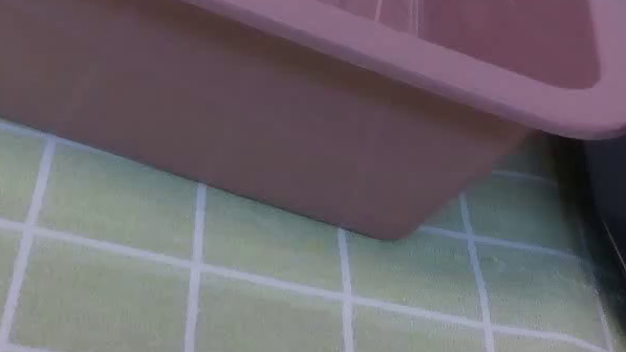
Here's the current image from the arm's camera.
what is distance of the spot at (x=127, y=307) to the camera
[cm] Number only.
25.6
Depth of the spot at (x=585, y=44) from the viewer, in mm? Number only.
272
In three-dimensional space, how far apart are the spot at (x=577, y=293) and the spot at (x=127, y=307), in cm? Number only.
15.9
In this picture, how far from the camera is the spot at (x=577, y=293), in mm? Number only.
327
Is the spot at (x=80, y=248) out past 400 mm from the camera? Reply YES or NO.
NO
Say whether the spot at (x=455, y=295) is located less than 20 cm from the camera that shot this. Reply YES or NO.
NO
